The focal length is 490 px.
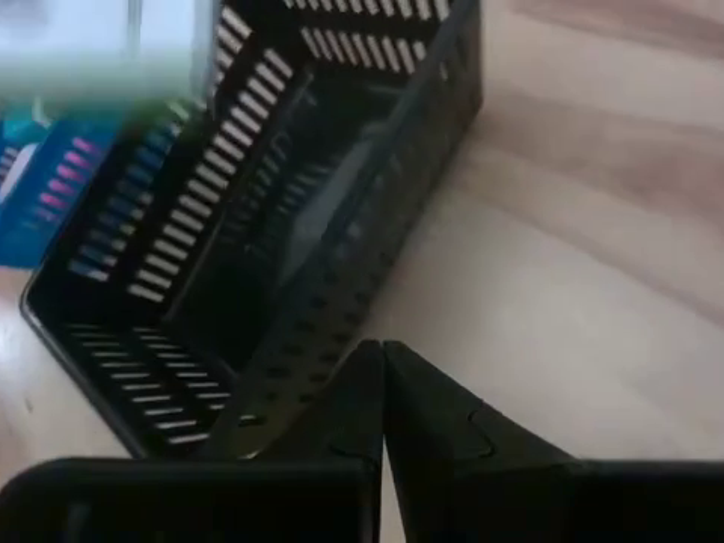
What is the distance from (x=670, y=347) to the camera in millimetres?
127

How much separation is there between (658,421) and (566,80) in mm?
109

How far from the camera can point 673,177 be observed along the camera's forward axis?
0.141 meters

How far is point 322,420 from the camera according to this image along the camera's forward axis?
0.068 metres

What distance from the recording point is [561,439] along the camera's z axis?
0.131 m

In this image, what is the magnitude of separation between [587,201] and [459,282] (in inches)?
1.76

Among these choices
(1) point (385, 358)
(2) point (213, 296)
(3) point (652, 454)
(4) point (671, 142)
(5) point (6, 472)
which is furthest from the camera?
(5) point (6, 472)

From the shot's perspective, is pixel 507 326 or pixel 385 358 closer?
pixel 385 358

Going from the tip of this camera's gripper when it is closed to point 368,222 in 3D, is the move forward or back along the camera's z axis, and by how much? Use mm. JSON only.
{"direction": "forward", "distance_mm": 30}

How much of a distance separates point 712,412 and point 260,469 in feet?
0.411

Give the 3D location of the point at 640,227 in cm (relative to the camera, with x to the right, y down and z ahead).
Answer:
(7.7, -1.2, 14.0)

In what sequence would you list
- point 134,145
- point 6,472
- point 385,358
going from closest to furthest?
point 385,358, point 134,145, point 6,472

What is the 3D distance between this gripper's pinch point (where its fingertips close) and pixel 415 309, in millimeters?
54

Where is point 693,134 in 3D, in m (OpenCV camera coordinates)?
(0.093, -0.038, 0.142)

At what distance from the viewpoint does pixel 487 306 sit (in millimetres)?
152

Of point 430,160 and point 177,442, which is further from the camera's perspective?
point 430,160

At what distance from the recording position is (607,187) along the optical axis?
0.148 m

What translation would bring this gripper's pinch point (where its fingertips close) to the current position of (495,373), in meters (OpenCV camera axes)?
(0.034, 0.010, 0.035)

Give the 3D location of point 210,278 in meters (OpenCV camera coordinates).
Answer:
(-0.065, 0.003, 0.207)

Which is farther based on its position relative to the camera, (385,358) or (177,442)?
(177,442)

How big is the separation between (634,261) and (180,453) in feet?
0.441

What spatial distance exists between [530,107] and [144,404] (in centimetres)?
15.7

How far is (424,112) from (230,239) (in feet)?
0.348

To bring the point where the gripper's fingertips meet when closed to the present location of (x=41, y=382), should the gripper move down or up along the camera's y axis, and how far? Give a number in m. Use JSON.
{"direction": "down", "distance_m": 0.038}

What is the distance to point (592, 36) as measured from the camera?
0.166 meters

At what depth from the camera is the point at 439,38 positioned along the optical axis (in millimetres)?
134

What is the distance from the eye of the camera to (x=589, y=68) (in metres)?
0.163
